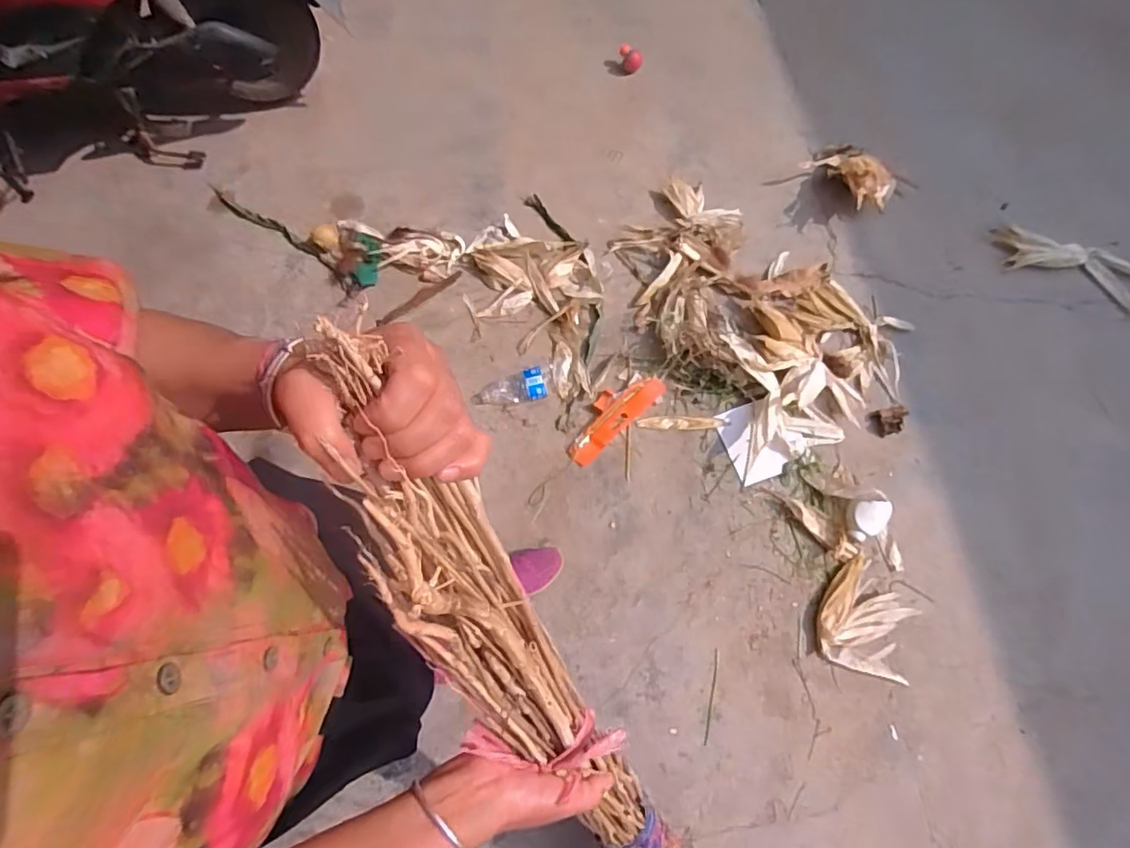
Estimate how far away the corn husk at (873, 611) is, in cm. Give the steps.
Edges: (862, 552), (862, 674)
Physical span ≈ 26.2 cm
Span in pixels = 674 − 552 = 122 px
Focal length ≈ 580 px
Distance = focal length × physical span ÷ span in pixels = 580 × 26.2 ÷ 122 = 124.6 cm
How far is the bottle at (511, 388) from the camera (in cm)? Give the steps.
Edges: (473, 398), (548, 380)
Physical span ≈ 19.1 cm
Span in pixels = √((548 − 473)² + (398 − 380)²) = 77 px
Distance = focal length × physical span ÷ span in pixels = 580 × 19.1 ÷ 77 = 143.9 cm
